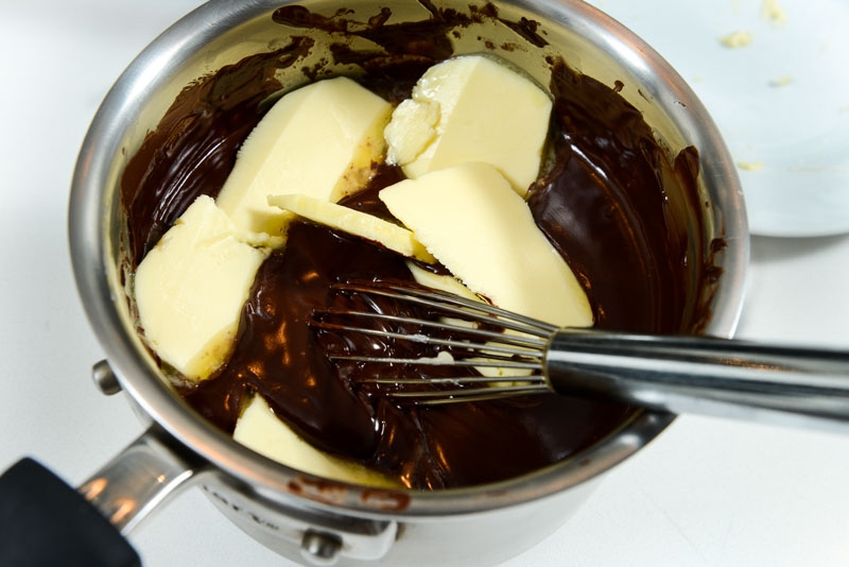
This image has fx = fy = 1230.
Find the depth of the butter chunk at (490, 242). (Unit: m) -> 0.292 m
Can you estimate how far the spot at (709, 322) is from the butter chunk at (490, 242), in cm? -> 6.1 cm
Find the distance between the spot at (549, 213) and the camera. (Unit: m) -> 0.310 m
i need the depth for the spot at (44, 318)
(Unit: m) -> 0.331 m
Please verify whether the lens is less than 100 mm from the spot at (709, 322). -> no
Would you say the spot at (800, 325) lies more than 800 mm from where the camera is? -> no
